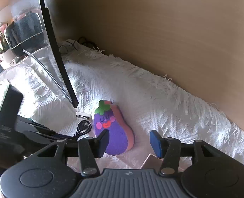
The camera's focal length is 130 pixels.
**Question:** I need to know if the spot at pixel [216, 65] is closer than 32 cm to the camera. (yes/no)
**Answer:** Yes

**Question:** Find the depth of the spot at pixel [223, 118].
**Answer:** 17.3 cm

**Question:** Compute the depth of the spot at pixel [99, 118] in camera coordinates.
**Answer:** 25.3 cm

